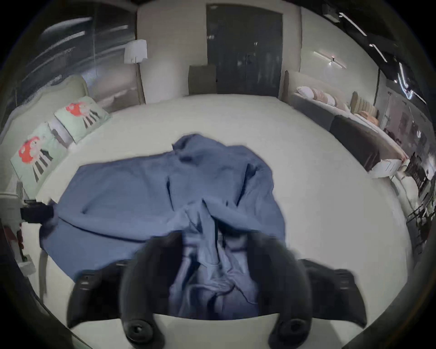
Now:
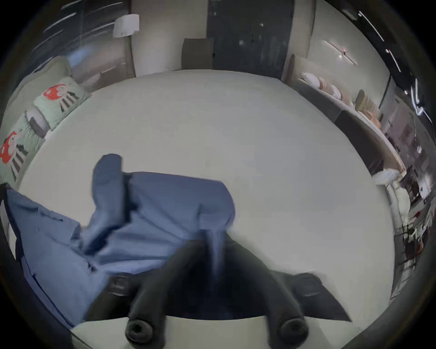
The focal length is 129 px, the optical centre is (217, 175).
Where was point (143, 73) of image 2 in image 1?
[152, 101]
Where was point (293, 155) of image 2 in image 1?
[285, 149]
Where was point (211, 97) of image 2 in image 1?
[226, 119]
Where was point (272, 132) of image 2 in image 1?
[270, 138]
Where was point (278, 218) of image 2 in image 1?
[278, 177]
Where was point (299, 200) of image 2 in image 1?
[290, 170]
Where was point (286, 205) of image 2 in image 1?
[282, 172]
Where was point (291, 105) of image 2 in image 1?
[284, 119]
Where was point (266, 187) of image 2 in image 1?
[269, 164]
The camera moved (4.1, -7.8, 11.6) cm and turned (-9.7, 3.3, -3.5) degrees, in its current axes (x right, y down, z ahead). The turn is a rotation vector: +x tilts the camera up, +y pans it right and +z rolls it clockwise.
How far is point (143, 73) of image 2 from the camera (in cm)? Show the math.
Same point in image 1: (152, 101)
Lens distortion: too large to triangulate
Depth ≈ 159.4 cm
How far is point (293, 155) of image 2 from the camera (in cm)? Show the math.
Same point in image 1: (285, 149)
Lens distortion: too large to triangulate
Depth ≈ 19.4 cm
